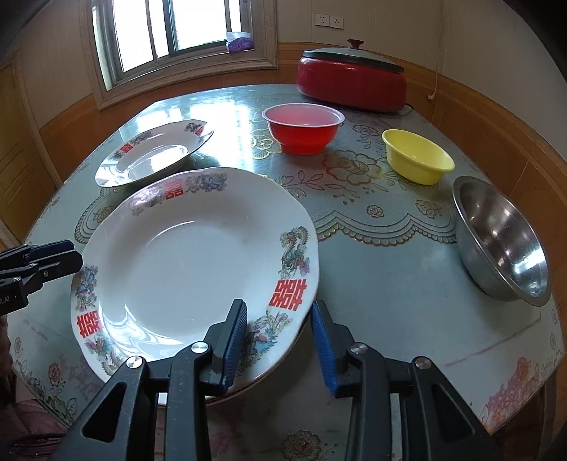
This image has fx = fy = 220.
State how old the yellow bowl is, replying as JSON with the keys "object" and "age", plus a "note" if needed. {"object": "yellow bowl", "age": null, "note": "The photo can't show how old the bowl is."}
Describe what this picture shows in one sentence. Black gripper fingers reach toward a large white floral platter on a covered table that also holds a smaller plate, several bowls and a red lidded pot, near a window.
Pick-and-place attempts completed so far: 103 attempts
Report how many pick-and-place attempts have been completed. So far, 103 attempts have been completed.
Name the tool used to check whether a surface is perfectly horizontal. A spirit level
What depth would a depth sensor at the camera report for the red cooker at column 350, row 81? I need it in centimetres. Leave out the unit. 42.9
